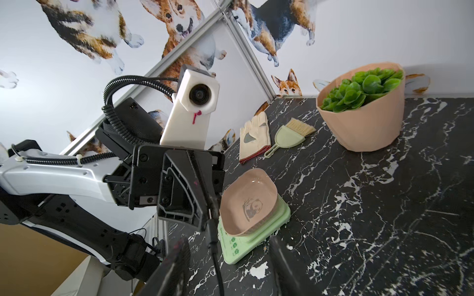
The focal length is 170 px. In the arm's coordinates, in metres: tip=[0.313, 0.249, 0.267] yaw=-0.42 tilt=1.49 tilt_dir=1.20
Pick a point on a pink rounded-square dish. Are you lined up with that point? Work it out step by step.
Pink rounded-square dish: at (249, 200)
Spot straight below the gripper: below the image
Error right in the image ≈ -0.095 m
Error up in the image ≈ 0.237 m
Image right, in the arm's axes = (cos(yaw), sin(yaw)) = (cos(-0.42), sin(-0.42)) = (0.913, -0.408)
Image up, in the arm's axes = (-sin(yaw), cos(yaw)) = (0.408, 0.913)
Move = error right · image right + error up · image up = -0.095 · (0.913, -0.408) + 0.237 · (0.408, 0.913) = (0.010, 0.255) m
Goal = tip + move = (0.313, 0.249) + (0.010, 0.255) = (0.323, 0.504) m
Length of the move = √(0.010² + 0.255²) = 0.255 m
Lined up (within 0.02 m)? 0.255 ≥ 0.02, so no
